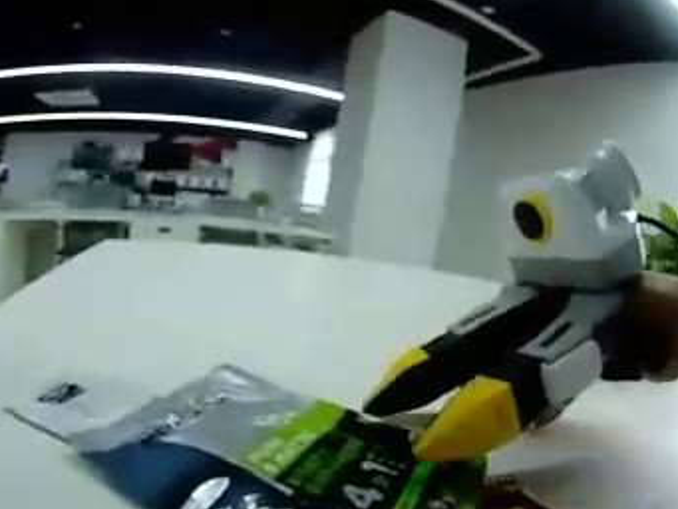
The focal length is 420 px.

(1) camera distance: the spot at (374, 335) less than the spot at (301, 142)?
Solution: yes
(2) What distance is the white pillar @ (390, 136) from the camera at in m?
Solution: 2.91 m
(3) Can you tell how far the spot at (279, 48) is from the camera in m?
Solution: 4.04 m
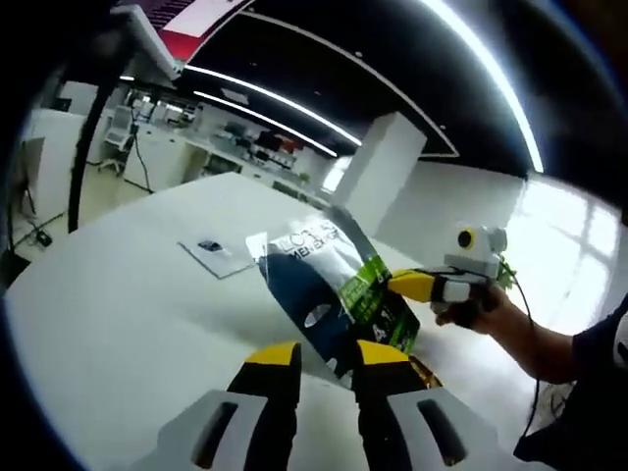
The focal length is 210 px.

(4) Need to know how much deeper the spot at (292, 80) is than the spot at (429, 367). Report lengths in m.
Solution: 2.84 m
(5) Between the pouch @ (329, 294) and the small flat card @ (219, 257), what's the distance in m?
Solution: 0.12 m
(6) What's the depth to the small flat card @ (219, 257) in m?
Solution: 0.18 m
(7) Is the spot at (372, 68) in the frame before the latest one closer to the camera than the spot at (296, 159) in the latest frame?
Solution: yes
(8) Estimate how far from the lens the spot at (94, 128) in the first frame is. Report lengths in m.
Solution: 4.88 m
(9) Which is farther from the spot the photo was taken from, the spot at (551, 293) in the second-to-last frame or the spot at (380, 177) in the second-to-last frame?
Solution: the spot at (380, 177) in the second-to-last frame
